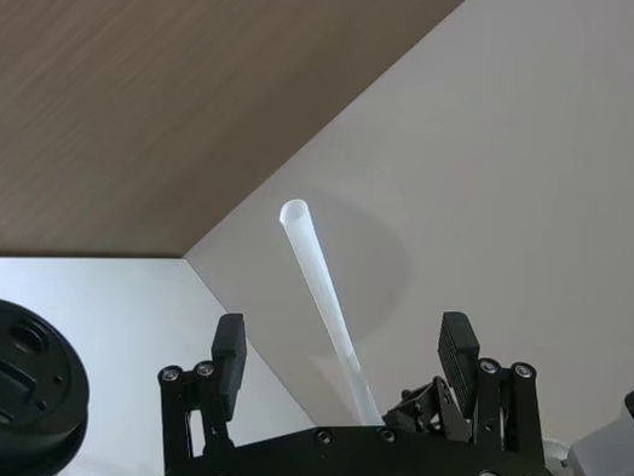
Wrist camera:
Please verify whether the lens is less than 130 cm from point (562, 152).
=> Yes.
Please give distance of point (424, 271) from point (562, 152).
=> Looks like 23.1 cm.
At what distance from the camera does point (424, 271) appear?
=> That's 64.7 cm.
Is point (143, 189) less than 90 cm out from the lens?
=> Yes.
